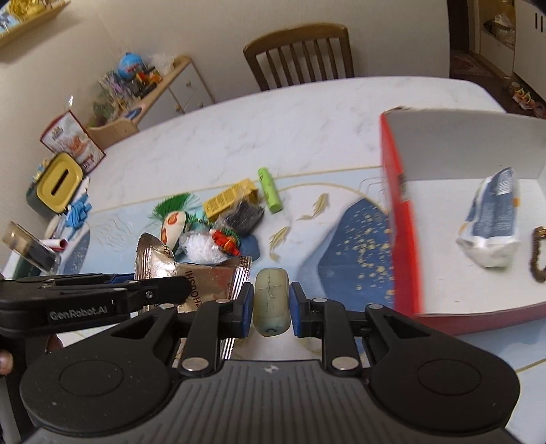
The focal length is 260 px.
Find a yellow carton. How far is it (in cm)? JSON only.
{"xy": [243, 190], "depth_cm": 34.7}
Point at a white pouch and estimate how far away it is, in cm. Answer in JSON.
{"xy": [488, 235], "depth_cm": 20.0}
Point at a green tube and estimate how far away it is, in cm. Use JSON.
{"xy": [268, 185], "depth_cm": 35.9}
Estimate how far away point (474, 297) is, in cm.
19.8
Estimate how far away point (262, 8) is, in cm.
81.4
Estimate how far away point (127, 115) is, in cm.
80.8
